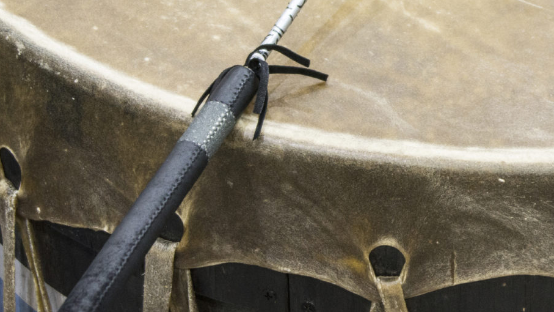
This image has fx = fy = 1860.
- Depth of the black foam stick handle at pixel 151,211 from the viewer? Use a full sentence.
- The distance from the camera to the black foam stick handle at pixel 151,211 is 0.90 m.
